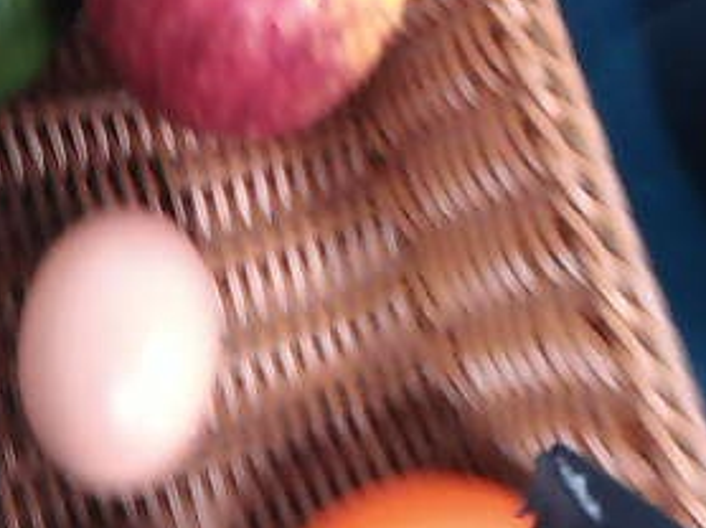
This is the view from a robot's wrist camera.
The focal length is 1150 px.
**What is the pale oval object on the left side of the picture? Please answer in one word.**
Egg

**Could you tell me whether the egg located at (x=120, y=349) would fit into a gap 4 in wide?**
Yes

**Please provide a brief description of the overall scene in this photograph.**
The photograph shows a brown woven wicker surface holding a pale, smooth oval object and a round red and yellow object, with part of a green object in the upper left corner. A bright orange object and a dark, pointed item are partly visible along the bottom edge. The image is somewhat blurry, and a dark blue background appears on the right.

